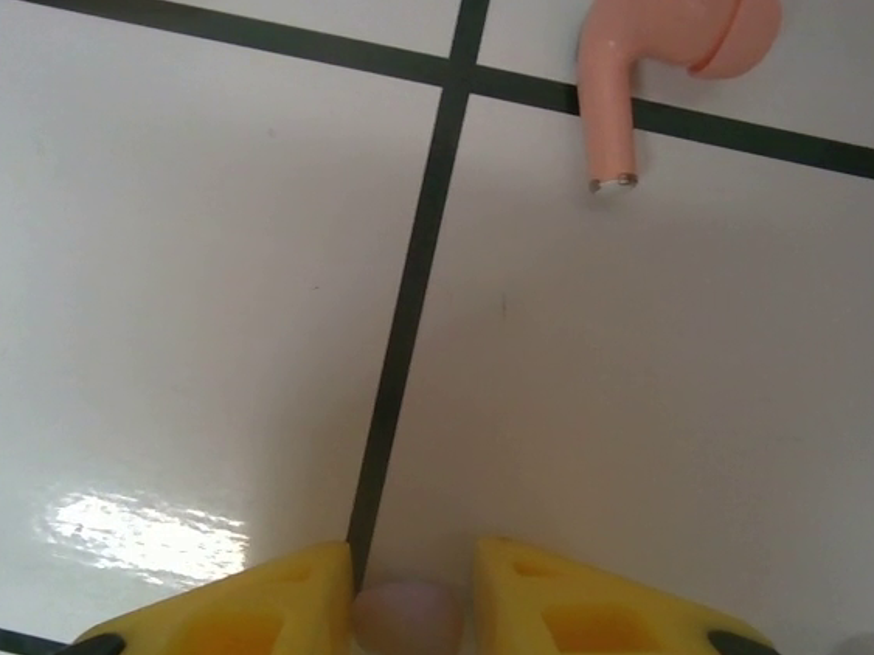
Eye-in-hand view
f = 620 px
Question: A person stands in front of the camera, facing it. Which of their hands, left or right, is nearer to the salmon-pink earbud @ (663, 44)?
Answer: left

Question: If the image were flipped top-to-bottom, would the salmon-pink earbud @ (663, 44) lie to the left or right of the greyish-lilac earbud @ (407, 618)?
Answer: right

